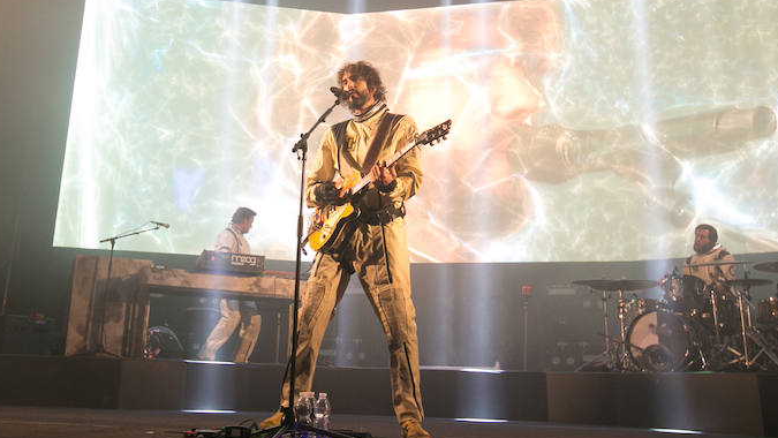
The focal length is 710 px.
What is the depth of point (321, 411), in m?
3.87
